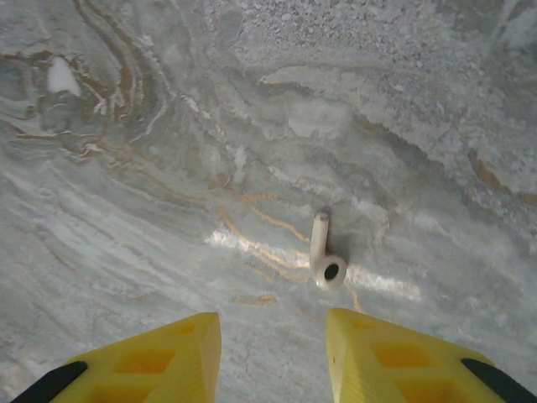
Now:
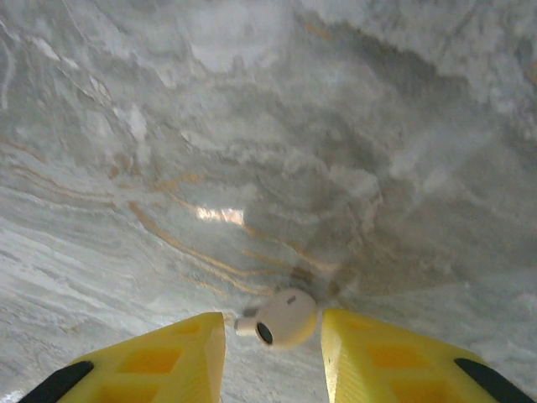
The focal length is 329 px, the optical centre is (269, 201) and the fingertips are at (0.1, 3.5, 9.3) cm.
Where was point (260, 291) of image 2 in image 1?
[297, 279]
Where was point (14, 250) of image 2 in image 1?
[112, 230]
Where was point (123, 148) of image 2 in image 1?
[225, 170]
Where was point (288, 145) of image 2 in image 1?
[336, 185]
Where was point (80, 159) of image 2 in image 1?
[190, 173]
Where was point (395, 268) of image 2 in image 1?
[392, 271]
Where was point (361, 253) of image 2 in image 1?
[371, 258]
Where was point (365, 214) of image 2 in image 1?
[377, 233]
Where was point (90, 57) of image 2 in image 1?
[220, 113]
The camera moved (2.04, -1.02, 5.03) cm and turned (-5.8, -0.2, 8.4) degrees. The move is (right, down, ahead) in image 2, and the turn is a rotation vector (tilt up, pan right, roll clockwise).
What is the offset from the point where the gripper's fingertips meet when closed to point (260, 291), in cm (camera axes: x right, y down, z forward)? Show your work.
Same point in image 1: (297, 279)
Lens distortion: small
Without the rotation = (297, 279) rotated by (5.8, 0.2, -8.4) degrees = (306, 240)
Shift in y = 240 - 291 = -51 px
Pixels from centre = 240 - 201 = 39 px
Depth = (focal length · move down - pixels from centre · move ahead) / shift = (329 · (-1.02) - 39 · 5.03) / (-51) = (-335.58 - 196.17) / (-51) = -531.75 / (-51) = 10.4 cm
Right of the camera = (x - centre x) · depth / focal length = (260 - 269) · 10.4 / 329 = -0.3 cm
Down from the camera = (y - centre y) · depth / focal length = (291 - 201) · 10.4 / 329 = 2.8 cm
Offset = (right, down, depth) - fingertips = (-0.3, 2.8, 10.4) - (0.1, 3.5, 9.3) = (-0.4, -0.7, 1.1) cm
If I closed now, would that point be between the fingertips? maybe
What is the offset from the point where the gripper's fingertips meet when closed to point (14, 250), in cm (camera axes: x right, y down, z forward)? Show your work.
Same point in image 1: (112, 230)
Lens distortion: small
Without the rotation = (112, 230) rotated by (5.8, 0.2, -8.4) degrees = (118, 219)
Shift in x = 118 - 14 = 104 px
Pixels from centre = 118 - 269 = -151 px
Depth = (focal length · move right - pixels from centre · move ahead) / shift = (329 · 2.04 - (-151) · 5.03) / 104 = (671.16 - (-759.53)) / 104 = 1430.69 / 104 = 13.8 cm
Right of the camera ≈ -10.9 cm
Down from the camera ≈ 2.1 cm
Offset = (right, down, depth) - fingertips = (-10.9, 2.1, 13.8) - (0.1, 3.5, 9.3) = (-11.0, -1.4, 4.5) cm
If I closed now, would that point be between the fingertips? no
